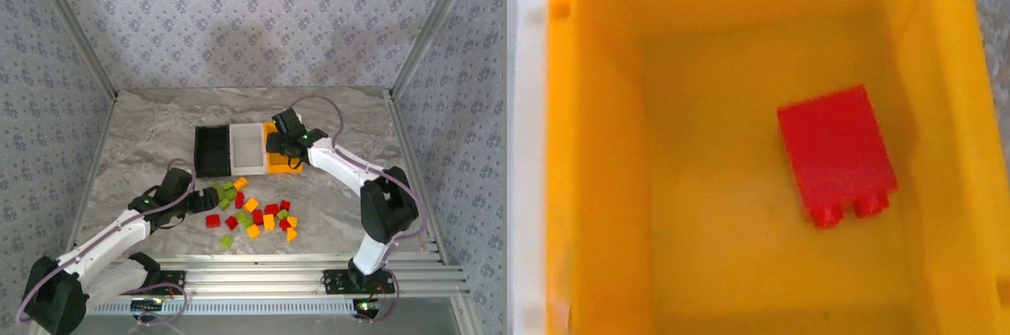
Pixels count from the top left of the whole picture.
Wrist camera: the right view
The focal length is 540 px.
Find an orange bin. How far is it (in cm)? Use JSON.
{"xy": [602, 256], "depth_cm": 16.3}
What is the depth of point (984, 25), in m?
0.218
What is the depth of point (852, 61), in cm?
21.9
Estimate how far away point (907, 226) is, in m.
0.203
